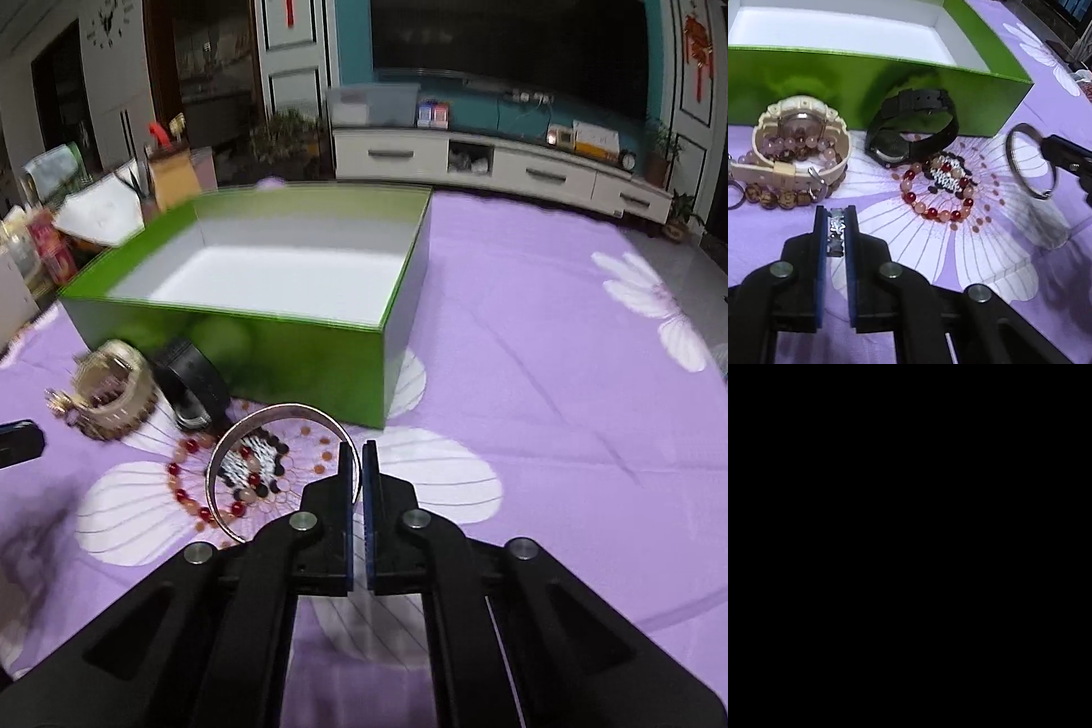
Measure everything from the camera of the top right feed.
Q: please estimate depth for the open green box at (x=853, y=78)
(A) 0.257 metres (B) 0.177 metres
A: (B) 0.177 metres
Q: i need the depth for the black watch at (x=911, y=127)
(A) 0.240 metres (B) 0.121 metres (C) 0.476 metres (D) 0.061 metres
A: (A) 0.240 metres
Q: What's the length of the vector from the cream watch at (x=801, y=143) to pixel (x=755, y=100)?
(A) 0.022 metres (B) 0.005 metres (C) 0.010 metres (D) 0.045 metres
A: (D) 0.045 metres
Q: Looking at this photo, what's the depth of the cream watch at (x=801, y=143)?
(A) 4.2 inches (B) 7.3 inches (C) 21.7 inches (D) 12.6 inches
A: (B) 7.3 inches
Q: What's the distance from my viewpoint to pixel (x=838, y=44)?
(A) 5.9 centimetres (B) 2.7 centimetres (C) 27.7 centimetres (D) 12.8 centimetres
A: (C) 27.7 centimetres
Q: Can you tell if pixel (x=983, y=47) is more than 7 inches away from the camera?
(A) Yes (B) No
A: (A) Yes
